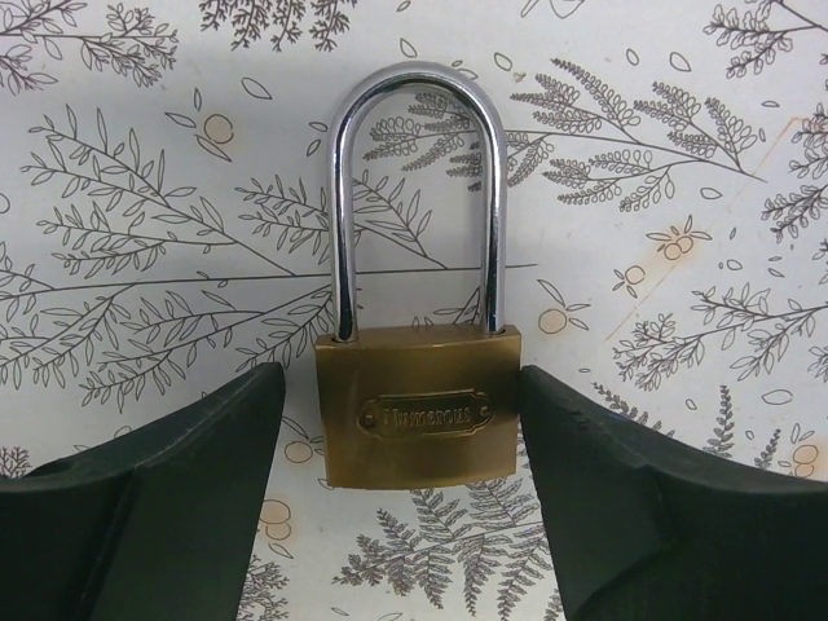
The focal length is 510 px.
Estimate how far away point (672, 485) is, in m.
0.064
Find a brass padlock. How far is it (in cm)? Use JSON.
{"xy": [418, 400], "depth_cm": 13.8}
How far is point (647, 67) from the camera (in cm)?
13.3
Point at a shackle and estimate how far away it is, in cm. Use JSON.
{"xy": [412, 74], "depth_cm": 12.9}
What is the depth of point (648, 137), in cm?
13.8
